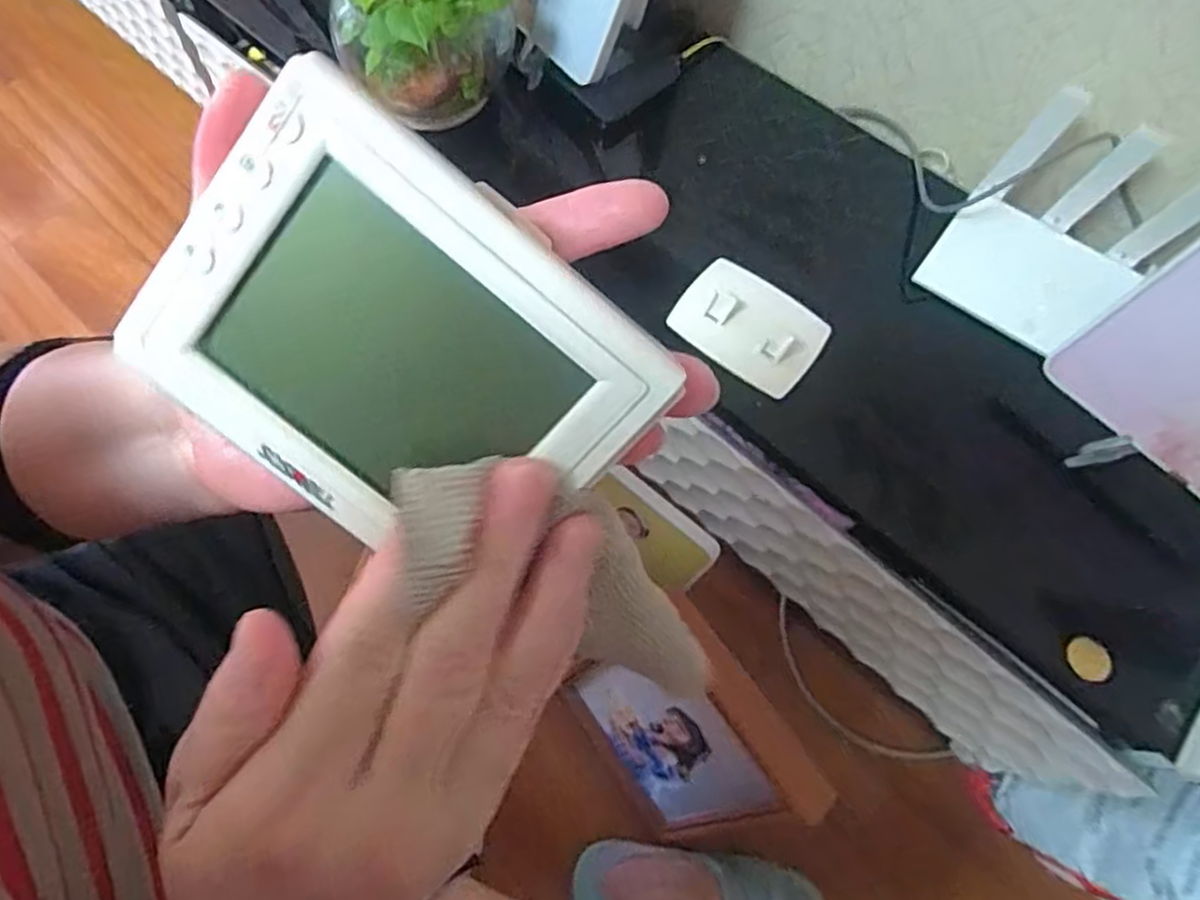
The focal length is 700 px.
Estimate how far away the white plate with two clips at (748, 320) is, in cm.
61.8
